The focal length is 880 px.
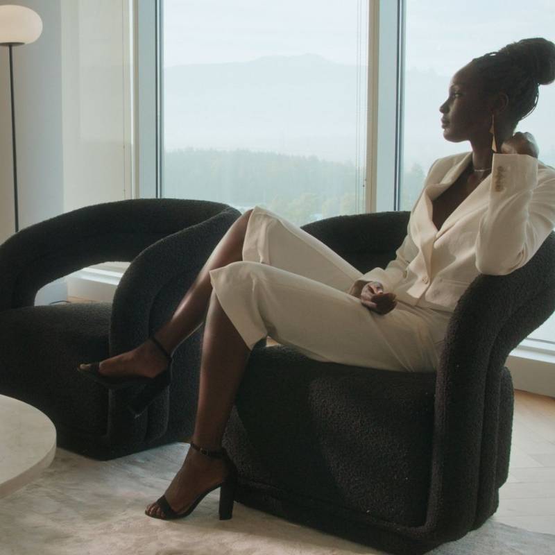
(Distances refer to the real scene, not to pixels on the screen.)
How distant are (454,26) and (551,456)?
2.04 meters

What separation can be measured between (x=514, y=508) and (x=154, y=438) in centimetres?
106

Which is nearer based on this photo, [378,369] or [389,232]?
[378,369]

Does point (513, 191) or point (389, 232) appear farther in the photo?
point (389, 232)

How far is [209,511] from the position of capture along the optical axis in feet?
7.36

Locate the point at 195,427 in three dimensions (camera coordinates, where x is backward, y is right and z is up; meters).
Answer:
(-2.17, -0.20, -0.37)

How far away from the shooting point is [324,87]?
4.53 meters

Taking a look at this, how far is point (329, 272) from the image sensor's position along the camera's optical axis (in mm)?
2373

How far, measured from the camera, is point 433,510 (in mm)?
1883

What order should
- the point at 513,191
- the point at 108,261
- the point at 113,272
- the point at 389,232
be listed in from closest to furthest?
the point at 513,191
the point at 389,232
the point at 108,261
the point at 113,272

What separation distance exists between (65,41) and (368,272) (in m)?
4.07

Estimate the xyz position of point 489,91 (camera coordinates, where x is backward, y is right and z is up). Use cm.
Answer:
(-223, 54, 47)

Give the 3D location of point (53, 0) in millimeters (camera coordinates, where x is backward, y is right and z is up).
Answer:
(-5168, -1317, 1632)

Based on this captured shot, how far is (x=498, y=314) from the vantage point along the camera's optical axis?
1897mm

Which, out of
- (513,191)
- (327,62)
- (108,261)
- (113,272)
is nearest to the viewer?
(513,191)

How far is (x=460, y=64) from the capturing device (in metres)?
3.96

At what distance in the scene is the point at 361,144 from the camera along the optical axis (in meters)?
4.30

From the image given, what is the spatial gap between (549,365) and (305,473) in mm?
1716

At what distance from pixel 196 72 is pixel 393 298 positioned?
3.56 metres

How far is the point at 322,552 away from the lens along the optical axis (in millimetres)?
2006

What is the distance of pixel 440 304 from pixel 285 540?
675mm

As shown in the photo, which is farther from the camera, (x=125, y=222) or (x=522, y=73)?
(x=125, y=222)

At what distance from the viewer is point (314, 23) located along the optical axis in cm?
457
